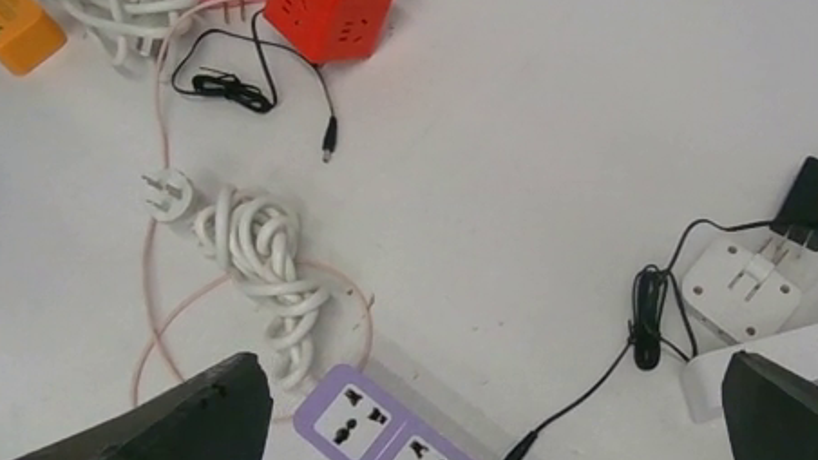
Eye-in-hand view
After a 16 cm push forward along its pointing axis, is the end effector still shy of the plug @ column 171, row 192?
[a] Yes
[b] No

[a] Yes

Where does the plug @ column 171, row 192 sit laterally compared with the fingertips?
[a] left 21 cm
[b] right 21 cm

[a] left 21 cm

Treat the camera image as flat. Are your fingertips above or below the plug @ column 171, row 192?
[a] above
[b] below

[b] below

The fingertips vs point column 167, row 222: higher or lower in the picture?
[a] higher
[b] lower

[b] lower

